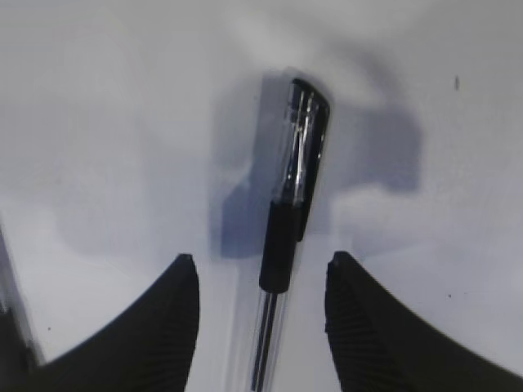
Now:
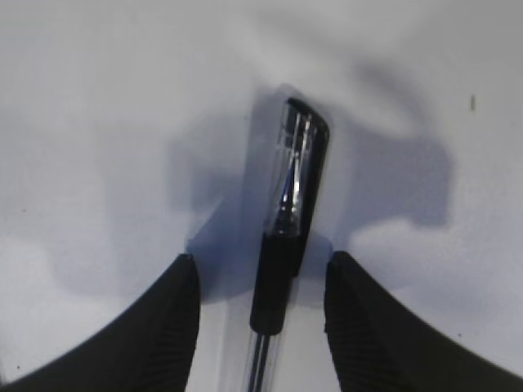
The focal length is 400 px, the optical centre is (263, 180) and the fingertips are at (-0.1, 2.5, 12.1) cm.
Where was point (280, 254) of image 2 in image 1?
[287, 218]
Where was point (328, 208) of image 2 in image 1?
[329, 178]
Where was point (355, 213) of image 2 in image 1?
[353, 182]
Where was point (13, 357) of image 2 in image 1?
[43, 319]
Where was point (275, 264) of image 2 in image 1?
[282, 227]
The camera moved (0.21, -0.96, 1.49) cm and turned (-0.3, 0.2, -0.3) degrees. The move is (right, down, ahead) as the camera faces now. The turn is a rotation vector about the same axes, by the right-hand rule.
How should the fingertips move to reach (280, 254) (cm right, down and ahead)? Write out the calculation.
Same point in image 1: (287, 218)
Lens distortion: small
Corrected for the turn = (287, 218) rotated by (0.3, -0.2, 0.3) degrees = (285, 216)
Disparity in y = 216 - 254 = -38 px
Pixels from centre = 216 - 180 = 36 px
Depth = (focal length * move down - pixels from centre * move ahead) / disparity = (400 * (-0.96) - 36 * 1.49) / (-38) = (-384 - 53.64) / (-38) = -437.64 / (-38) = 11.5 cm
Right of the camera = (x - centre x) * depth / focal length = (280 - 263) * 11.5 / 400 = 0.5 cm
Down from the camera = (y - centre y) * depth / focal length = (254 - 180) * 11.5 / 400 = 2.1 cm
From the fingertips = (right, down, depth) - fingertips = (0.5, 2.1, 11.5) - (-0.1, 2.5, 12.1) = (0.6, -0.4, -0.6) cm
Would the fingertips close on that exact spot? yes
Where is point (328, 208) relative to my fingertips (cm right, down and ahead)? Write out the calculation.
Same point in image 1: (329, 178)
Lens distortion: small
Corrected for the turn = (329, 178) rotated by (0.3, -0.2, 0.3) degrees = (328, 176)
Disparity in y = 176 - 208 = -32 px
Pixels from centre = 176 - 180 = -4 px
Depth = (focal length * move down - pixels from centre * move ahead) / disparity = (400 * (-0.96) - (-4) * 1.49) / (-32) = (-384 - (-5.96)) / (-32) = -378.04 / (-32) = 11.8 cm
Right of the camera = (x - centre x) * depth / focal length = (328 - 263) * 11.8 / 400 = 1.9 cm
Down from the camera = (y - centre y) * depth / focal length = (208 - 180) * 11.8 / 400 = 0.8 cm
From the fingertips = (right, down, depth) - fingertips = (1.9, 0.8, 11.8) - (-0.1, 2.5, 12.1) = (2.0, -1.7, -0.3) cm
Would the fingertips close on that exact spot? maybe
